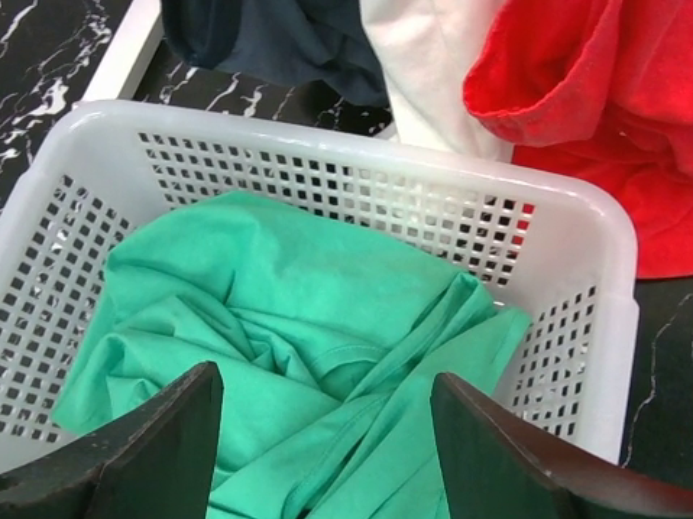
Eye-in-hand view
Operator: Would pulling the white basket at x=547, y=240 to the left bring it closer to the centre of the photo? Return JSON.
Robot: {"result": "yes"}
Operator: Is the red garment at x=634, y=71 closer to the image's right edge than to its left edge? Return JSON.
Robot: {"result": "yes"}
